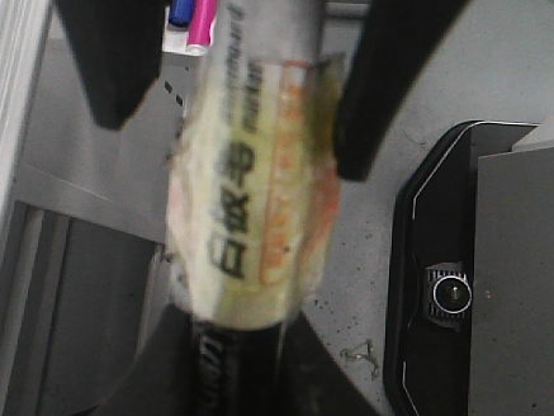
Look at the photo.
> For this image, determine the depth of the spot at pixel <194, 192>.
92 millimeters
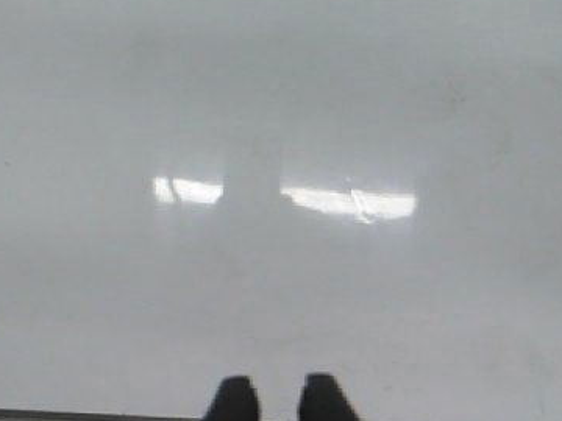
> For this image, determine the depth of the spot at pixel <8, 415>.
287 millimeters
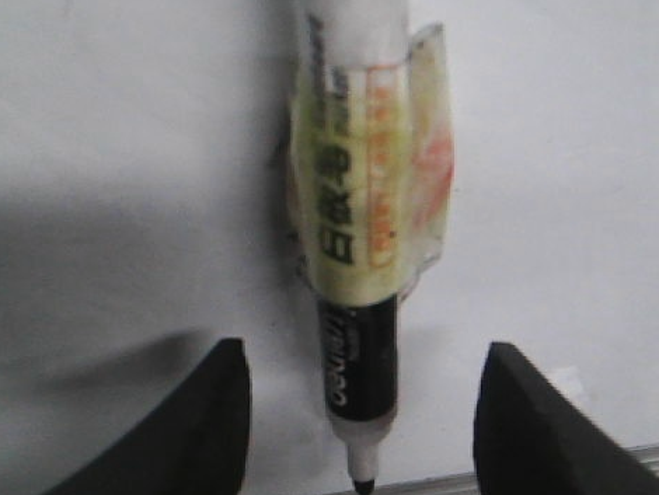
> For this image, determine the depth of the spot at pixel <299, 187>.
104 millimeters
